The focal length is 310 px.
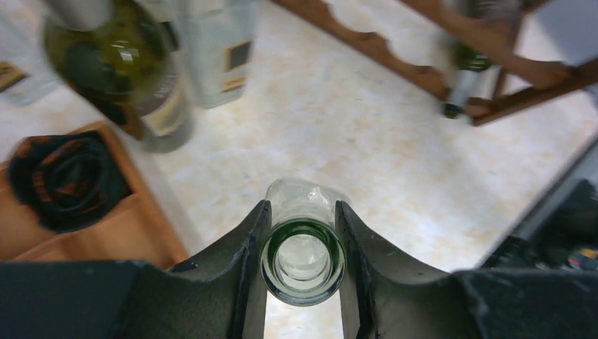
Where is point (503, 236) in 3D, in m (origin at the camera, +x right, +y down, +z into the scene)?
(0.314, 0.106, 0.474)

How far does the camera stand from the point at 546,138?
526 mm

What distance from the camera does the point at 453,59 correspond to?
49.2cm

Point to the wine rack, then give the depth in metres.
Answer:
(374, 44), 0.426 metres

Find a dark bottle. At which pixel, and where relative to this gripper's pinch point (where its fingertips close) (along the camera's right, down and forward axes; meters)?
(462,78), offset (0.232, -0.153, 0.294)

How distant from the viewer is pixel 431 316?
0.048 metres

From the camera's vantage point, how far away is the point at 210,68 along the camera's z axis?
0.287m

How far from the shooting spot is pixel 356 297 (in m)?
0.092

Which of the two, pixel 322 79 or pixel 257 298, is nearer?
pixel 257 298

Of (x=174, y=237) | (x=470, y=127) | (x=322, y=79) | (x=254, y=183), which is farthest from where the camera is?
(x=470, y=127)

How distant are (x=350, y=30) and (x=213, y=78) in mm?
229

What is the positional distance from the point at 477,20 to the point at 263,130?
0.282m

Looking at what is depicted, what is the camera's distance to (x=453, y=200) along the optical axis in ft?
1.511

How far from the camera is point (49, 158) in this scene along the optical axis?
11.13 inches

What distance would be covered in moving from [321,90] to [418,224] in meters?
0.239

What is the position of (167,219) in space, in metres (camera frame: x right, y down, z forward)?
(-0.158, 0.058, 0.352)

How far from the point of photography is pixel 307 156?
1.357ft

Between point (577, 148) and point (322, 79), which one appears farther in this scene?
point (577, 148)

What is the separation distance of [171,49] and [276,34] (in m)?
0.238
